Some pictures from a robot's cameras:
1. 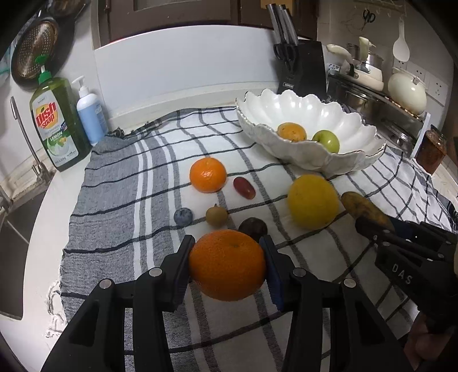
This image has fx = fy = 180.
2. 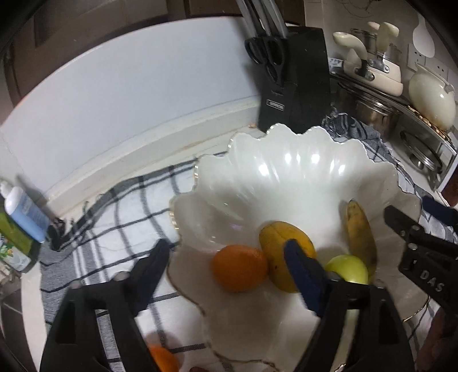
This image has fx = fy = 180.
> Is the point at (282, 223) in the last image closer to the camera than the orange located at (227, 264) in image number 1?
no
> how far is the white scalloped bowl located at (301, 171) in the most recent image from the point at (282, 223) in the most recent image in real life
9.6 cm
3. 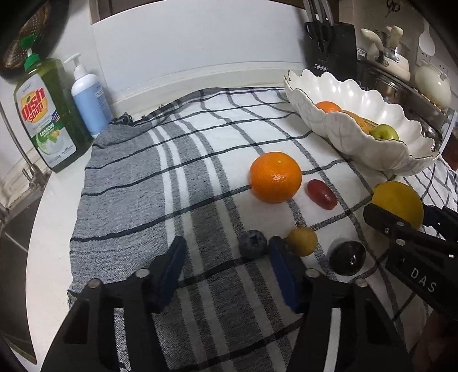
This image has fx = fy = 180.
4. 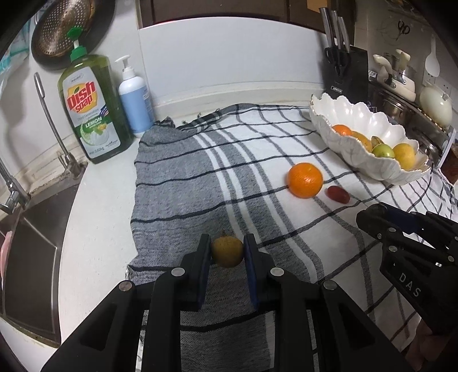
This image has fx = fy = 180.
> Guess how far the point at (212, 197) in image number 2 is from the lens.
19.3 cm
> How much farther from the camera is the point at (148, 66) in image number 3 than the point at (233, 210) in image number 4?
6.7 cm
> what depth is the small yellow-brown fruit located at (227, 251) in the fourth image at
10.8 cm
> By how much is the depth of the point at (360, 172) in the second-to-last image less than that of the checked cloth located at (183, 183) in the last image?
6.1 cm
